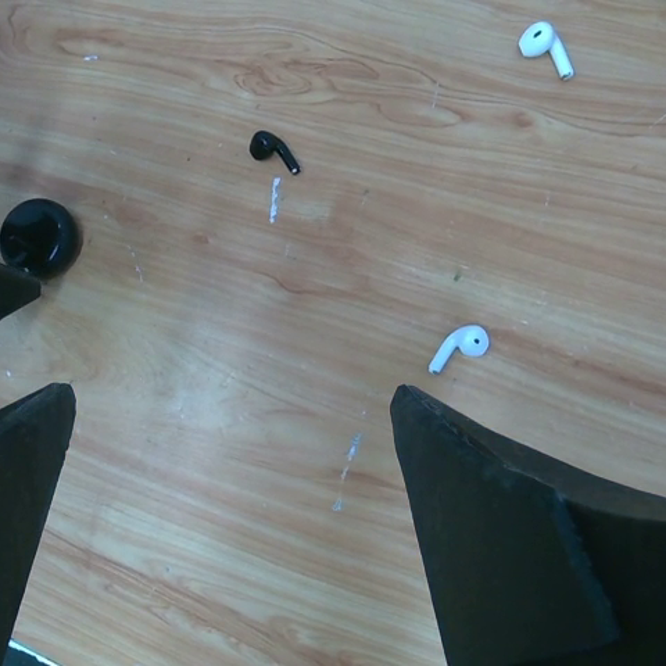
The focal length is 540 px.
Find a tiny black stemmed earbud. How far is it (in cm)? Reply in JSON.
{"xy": [265, 144], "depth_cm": 30.1}
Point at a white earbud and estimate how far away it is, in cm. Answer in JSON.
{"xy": [469, 339], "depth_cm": 26.7}
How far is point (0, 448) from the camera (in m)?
0.11
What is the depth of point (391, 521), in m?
0.28
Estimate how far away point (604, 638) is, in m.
0.07
